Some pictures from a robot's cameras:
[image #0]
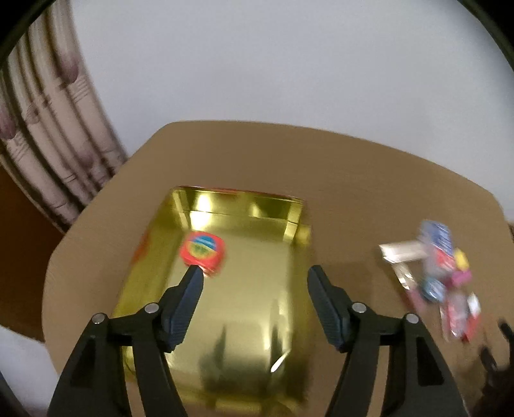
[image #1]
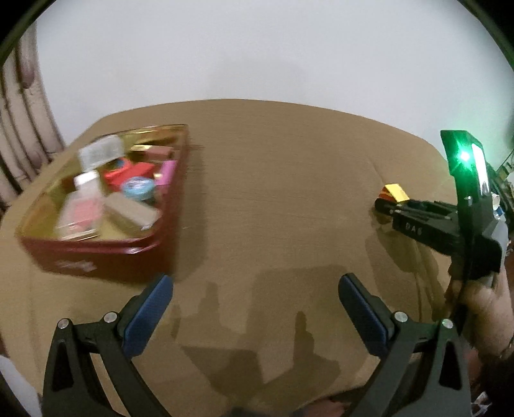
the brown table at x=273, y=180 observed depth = 9.5 inches
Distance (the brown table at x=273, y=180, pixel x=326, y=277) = 5.2 inches
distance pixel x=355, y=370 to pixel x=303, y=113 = 18.8 inches
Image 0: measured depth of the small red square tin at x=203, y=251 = 8.6 inches
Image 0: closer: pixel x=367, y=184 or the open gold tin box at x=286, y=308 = the open gold tin box at x=286, y=308
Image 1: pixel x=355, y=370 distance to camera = 4.2 inches
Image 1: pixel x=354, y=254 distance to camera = 7.0 inches
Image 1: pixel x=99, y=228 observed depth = 6.5 inches
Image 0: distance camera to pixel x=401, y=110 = 13.4 inches
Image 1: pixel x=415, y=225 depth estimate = 5.9 inches
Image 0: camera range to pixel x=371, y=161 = 14.5 inches
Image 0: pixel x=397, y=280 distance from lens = 8.3 inches
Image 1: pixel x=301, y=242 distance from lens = 7.2 inches
